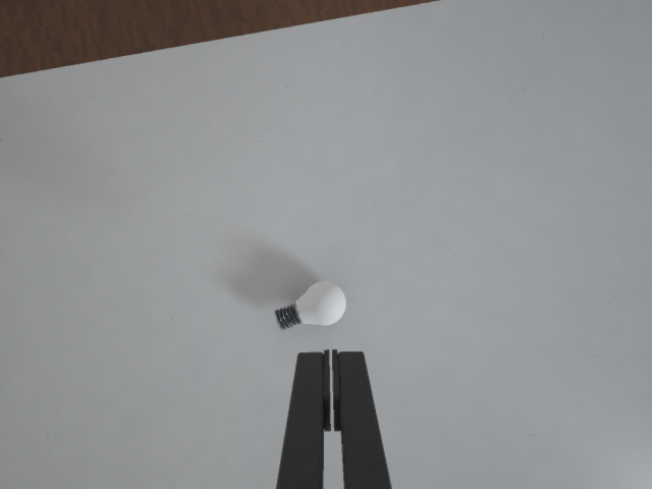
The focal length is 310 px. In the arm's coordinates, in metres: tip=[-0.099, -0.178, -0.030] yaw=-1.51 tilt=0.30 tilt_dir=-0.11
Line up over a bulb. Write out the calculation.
Bulb: pixel (314, 307)
Spot straight below the gripper: (323, 326)
Error right in the image ~ -0.005 m
Error up in the image ~ 0.014 m
Image right, in the arm's axes = (cos(yaw), sin(yaw)) = (cos(-1.51), sin(-1.51)) = (0.061, -0.998)
Image up, in the arm's axes = (-sin(yaw), cos(yaw)) = (0.998, 0.061)
Move = error right * image right + error up * image up = -0.005 * (0.061, -0.998) + 0.014 * (0.998, 0.061) = (0.014, 0.006) m
New position = tip + move = (-0.099, -0.178) + (0.014, 0.006) = (-0.085, -0.172) m
Length of the move = sqrt(0.014**2 + 0.006**2) = 0.015 m
Already lined up (within 0.02 m)? 0.015 < 0.02, so yes
